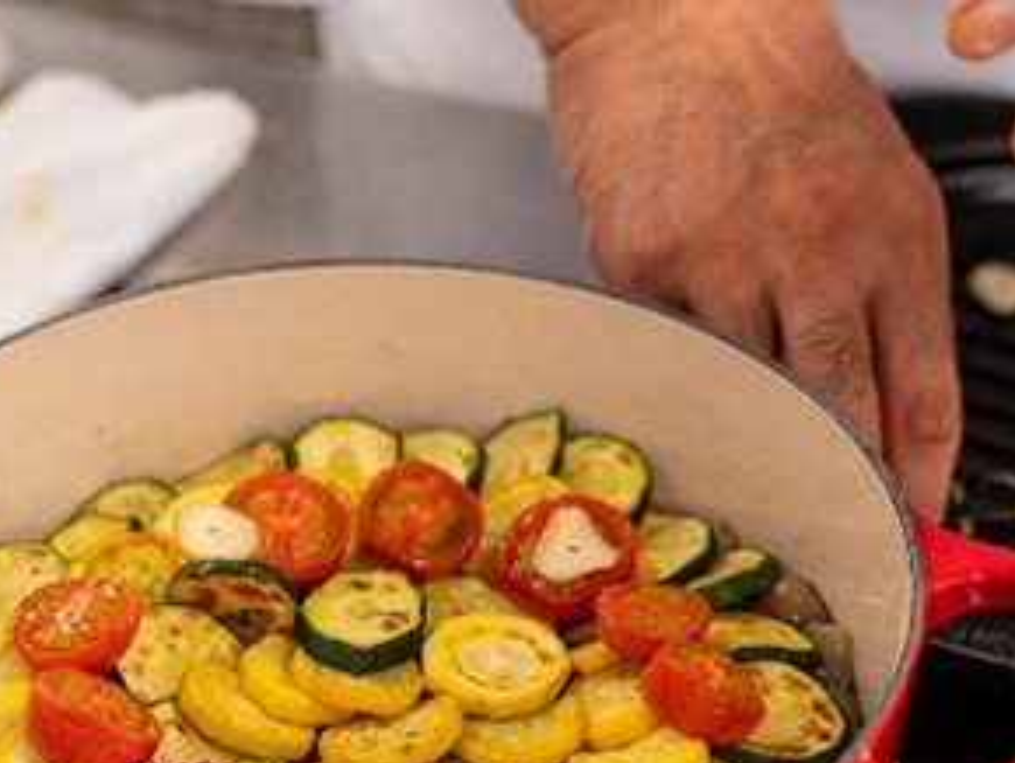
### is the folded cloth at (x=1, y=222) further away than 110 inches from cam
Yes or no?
No.

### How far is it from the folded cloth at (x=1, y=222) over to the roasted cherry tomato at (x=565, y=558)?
Approx. 12.9 inches.

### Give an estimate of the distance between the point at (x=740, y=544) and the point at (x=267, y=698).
Approx. 5.8 inches.

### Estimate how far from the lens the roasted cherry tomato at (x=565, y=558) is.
Approx. 37.6 inches.

